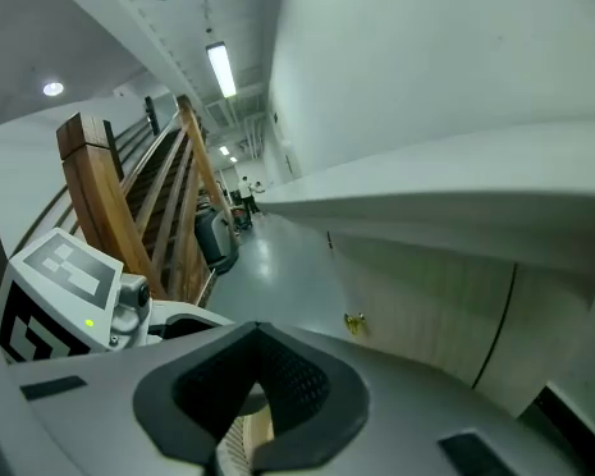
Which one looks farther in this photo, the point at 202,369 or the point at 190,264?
the point at 190,264

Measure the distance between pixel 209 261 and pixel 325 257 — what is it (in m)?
1.230

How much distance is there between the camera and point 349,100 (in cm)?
97.7

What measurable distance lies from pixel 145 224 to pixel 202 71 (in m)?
2.551

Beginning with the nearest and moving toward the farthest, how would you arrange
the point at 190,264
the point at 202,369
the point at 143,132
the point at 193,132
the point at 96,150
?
the point at 202,369 < the point at 96,150 < the point at 190,264 < the point at 193,132 < the point at 143,132

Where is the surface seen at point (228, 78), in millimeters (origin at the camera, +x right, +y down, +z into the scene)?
(-809, -2056, 1933)

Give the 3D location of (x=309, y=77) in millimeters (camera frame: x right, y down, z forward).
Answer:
(137, -1269, 1281)

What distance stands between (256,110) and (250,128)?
495 millimetres

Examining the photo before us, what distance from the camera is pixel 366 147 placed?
1046 mm

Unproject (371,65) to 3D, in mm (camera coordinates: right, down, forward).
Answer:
(366, -761, 686)

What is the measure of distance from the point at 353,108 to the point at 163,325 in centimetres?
126.0

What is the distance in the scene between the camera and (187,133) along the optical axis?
7.027 ft

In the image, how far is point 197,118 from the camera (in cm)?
283.6

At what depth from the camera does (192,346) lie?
7.0 cm

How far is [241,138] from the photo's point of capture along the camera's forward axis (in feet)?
13.715

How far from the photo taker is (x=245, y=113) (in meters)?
3.454

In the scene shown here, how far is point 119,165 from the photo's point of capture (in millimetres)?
2133

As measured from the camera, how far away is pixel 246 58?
2006mm

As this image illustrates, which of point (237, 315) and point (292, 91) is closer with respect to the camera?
point (237, 315)

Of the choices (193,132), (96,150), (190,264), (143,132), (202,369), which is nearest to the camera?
(202,369)

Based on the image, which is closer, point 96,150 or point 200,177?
point 96,150

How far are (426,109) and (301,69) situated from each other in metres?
1.302

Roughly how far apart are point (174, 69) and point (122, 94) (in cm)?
461.9
